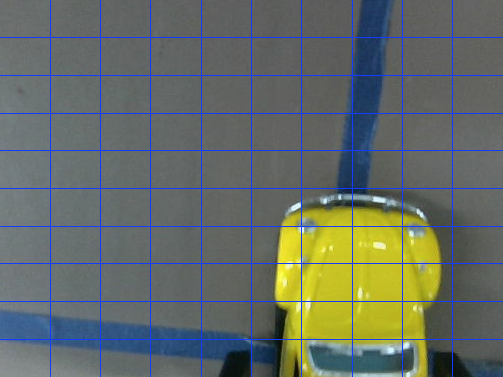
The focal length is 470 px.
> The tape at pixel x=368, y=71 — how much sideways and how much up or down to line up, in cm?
1 centimetre right, then 10 centimetres up
